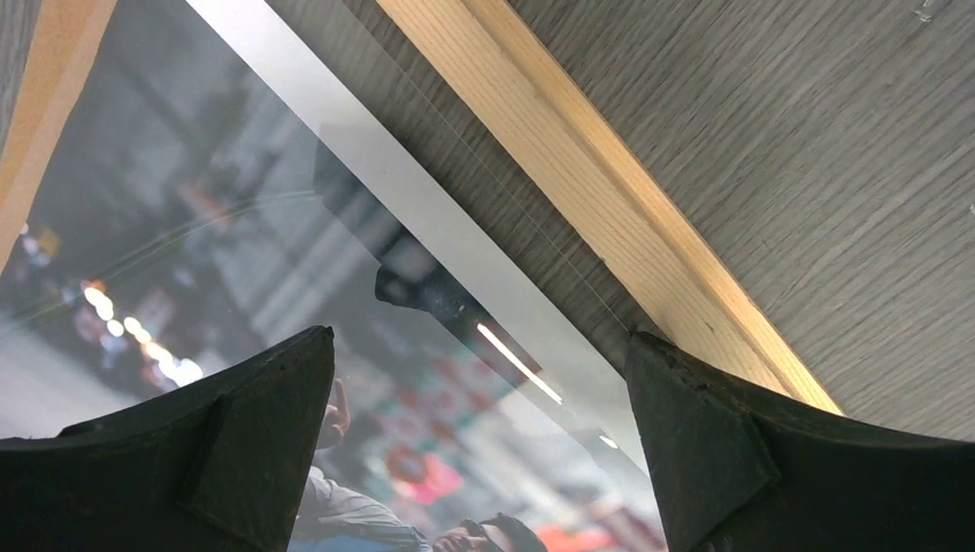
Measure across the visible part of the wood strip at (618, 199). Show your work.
True size: about 2.4 cm
Endpoints: (579, 233), (648, 173)
Size in the image = sqrt((648 - 579)^2 + (233 - 173)^2) = 91 px
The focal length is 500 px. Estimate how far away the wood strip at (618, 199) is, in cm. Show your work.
Distance from the camera = focal length * true size / size in the image = 500 * 2.4 / 91 = 13.2 cm
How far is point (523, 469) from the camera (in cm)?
17.8
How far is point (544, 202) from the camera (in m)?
0.140
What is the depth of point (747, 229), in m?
0.130
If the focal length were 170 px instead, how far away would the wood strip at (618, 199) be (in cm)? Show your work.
Distance from the camera = focal length * true size / size in the image = 170 * 2.4 / 91 = 4.5 cm
